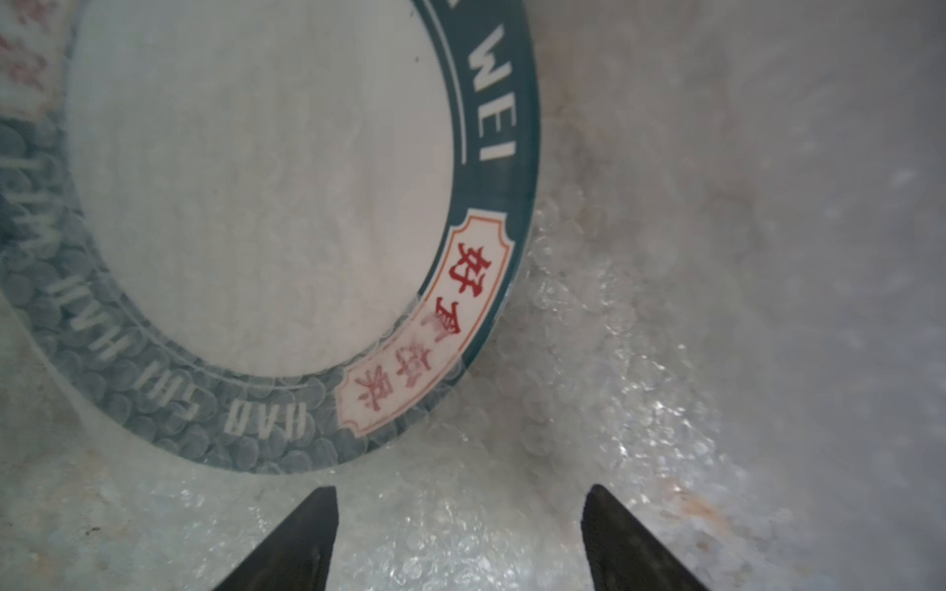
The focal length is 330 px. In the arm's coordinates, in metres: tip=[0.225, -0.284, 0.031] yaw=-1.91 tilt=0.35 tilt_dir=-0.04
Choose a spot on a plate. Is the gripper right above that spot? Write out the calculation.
Plate: at (228, 417)
Spot straight below the gripper: (469, 462)
Gap right in the image ≈ -0.085 m
Gap up in the image ≈ 0.009 m
Image right, in the arm's axes = (cos(yaw), sin(yaw)) = (cos(-1.91), sin(-1.91)) = (-0.333, -0.943)
Image up, in the arm's axes = (-sin(yaw), cos(yaw)) = (0.943, -0.333)
Move = gap right * image right + gap up * image up = -0.085 * (-0.333, -0.943) + 0.009 * (0.943, -0.333) = (0.037, 0.077) m
New position = tip + move = (0.225, -0.284) + (0.037, 0.077) = (0.262, -0.207) m
Distance to move = sqrt(0.037^2 + 0.077^2) = 0.085 m
Lined up (within 0.02 m)? 0.085 >= 0.02, so no
